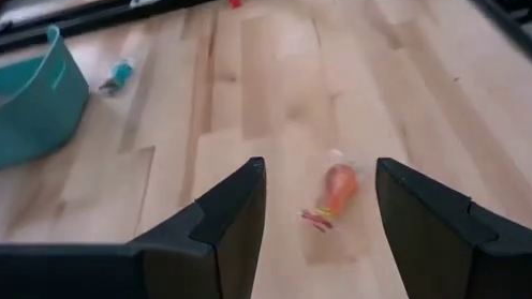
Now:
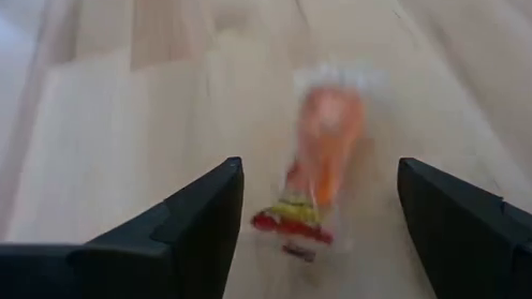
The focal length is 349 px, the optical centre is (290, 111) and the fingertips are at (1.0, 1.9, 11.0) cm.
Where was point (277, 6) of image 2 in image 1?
[320, 109]
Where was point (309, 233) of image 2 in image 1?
[324, 222]
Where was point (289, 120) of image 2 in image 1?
[320, 179]
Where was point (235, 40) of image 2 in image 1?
[296, 128]
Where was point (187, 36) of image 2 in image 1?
[271, 123]
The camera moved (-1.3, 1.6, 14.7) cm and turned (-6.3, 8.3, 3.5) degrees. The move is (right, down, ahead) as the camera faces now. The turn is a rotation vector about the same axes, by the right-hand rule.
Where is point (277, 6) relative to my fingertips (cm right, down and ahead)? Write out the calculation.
Match in image 1: (320, 109)
Lens distortion: small
Corrected for the turn = (320, 109) rotated by (6.3, -8.3, -3.5) degrees = (268, 70)
Disparity in y = 70 − 6 = 64 px
Pixels from centre = 70 − 111 = -41 px
Depth = (focal length × move down − pixels from centre × move ahead) ÷ disparity = (349 × 1.6 − (-41) × 14.7) ÷ 64 = (558.4 − (-602.7)) ÷ 64 = 1161.1 ÷ 64 = 18.1 cm
Right of the camera = (x − centre x) × depth ÷ focal length = (277 − 290) × 18.1 ÷ 349 = -0.7 cm
Down from the camera = (y − centre y) × depth ÷ focal length = (6 − 111) × 18.1 ÷ 349 = -5.4 cm
Offset = (right, down, depth) − fingertips = (-0.7, -5.4, 18.1) − (1.0, 1.9, 11.0) = (-1.7, -7.3, 7.1) cm
Between the fingers? no
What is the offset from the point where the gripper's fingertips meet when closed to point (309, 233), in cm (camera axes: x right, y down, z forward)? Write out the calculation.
Match in image 1: (324, 222)
Lens distortion: small
Corrected for the turn = (324, 222) rotated by (6.3, -8.3, -3.5) degrees = (278, 180)
Disparity in y = 180 − 233 = -53 px
Pixels from centre = 180 − 111 = 69 px
Depth = (focal length × move down − pixels from centre × move ahead) ÷ disparity = (349 × 1.6 − 69 × 14.7) ÷ (-53) = (558.4 − 1014.3) ÷ (-53) = -455.9 ÷ (-53) = 8.6 cm
Right of the camera = (x − centre x) × depth ÷ focal length = (309 − 290) × 8.6 ÷ 349 = 0.5 cm
Down from the camera = (y − centre y) × depth ÷ focal length = (233 − 111) × 8.6 ÷ 349 = 3.0 cm
Offset = (right, down, depth) − fingertips = (0.5, 3.0, 8.6) − (1.0, 1.9, 11.0) = (-0.5, 1.1, -2.4) cm
Between the fingers? maybe
